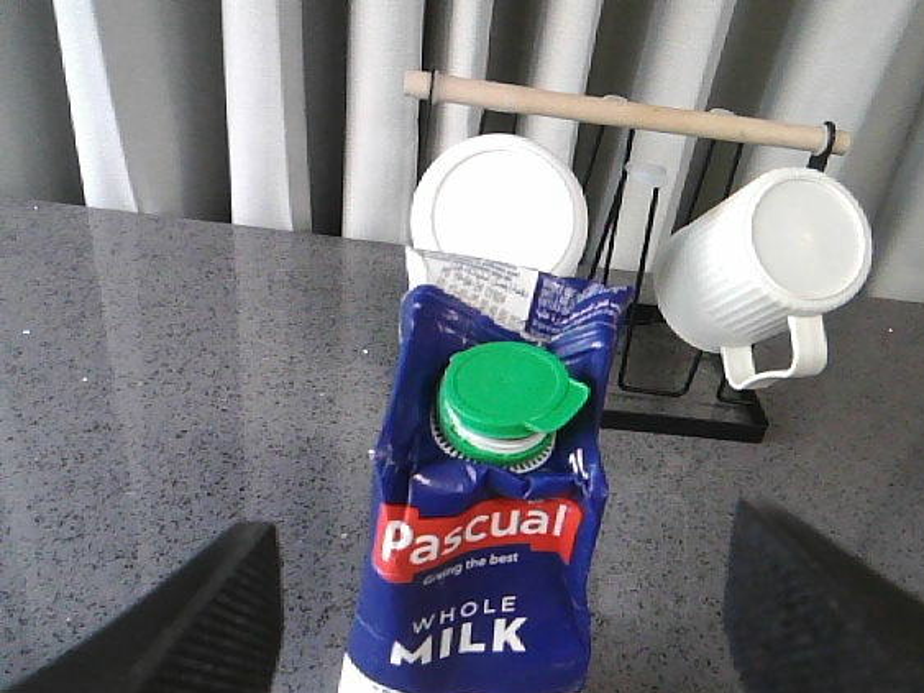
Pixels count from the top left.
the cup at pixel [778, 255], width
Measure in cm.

About 8.0 centimetres.

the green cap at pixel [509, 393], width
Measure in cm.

About 3.1 centimetres.

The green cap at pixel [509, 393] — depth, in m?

Depth: 0.188 metres.

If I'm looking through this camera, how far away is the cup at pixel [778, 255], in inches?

Roughly 15.4 inches.

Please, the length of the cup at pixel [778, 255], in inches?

Maybe 4.5 inches.

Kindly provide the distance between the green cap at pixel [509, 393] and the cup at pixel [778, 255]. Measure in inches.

Straight line: 9.7 inches.

